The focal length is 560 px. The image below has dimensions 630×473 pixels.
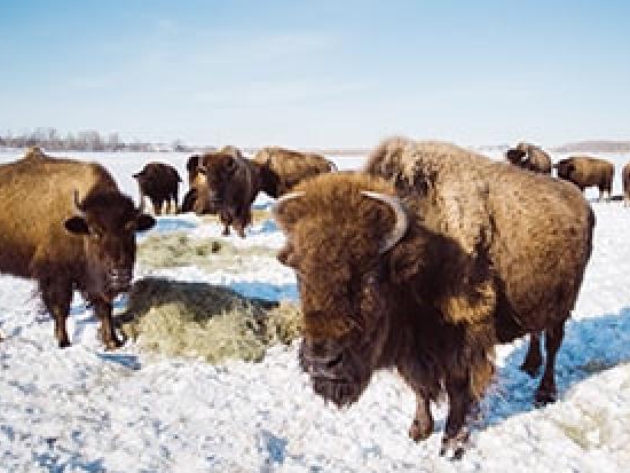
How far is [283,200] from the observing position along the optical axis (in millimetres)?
3779

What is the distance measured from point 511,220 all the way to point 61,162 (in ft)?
20.8

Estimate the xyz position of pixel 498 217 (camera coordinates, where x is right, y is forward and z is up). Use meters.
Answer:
(1.64, 4.85, 0.17)

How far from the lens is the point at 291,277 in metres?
10.9

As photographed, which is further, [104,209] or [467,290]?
[104,209]

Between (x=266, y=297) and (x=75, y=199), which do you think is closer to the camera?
(x=75, y=199)

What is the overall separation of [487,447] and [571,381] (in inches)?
80.6

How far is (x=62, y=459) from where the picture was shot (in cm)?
380

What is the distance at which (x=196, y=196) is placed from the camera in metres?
25.1

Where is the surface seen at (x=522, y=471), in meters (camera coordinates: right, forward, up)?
(1.68, 4.26, -1.89)

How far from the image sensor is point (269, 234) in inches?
661

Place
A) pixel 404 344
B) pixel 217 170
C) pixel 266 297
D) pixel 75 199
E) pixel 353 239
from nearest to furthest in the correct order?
pixel 353 239 < pixel 404 344 < pixel 75 199 < pixel 266 297 < pixel 217 170

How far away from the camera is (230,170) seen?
57.3ft

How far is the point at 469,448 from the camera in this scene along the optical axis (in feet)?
15.1

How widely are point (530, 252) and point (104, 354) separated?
471cm

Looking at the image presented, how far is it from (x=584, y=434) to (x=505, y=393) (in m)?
1.10

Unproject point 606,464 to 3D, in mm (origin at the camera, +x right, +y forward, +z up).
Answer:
(2396, 4294, -1873)

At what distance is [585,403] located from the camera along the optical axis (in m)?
5.40

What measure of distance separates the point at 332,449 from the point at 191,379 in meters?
1.90

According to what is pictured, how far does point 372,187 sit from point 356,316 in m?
0.98

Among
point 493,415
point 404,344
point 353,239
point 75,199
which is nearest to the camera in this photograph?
point 353,239

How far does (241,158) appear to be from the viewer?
1852cm

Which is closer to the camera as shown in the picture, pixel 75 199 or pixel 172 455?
pixel 172 455
